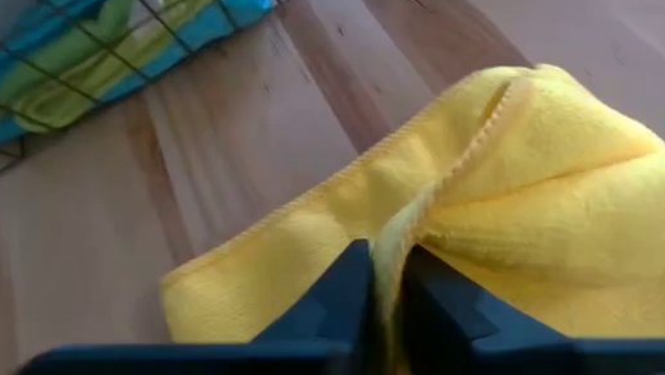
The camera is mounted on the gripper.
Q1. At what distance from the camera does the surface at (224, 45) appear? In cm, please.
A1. About 24 centimetres

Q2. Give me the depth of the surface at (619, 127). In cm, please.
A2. About 13 centimetres

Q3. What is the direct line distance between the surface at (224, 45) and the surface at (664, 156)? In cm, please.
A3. About 21 centimetres

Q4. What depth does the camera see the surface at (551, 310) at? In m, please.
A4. About 0.13 metres

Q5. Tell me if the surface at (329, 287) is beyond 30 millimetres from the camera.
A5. Yes

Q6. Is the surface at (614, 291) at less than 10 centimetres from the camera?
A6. No

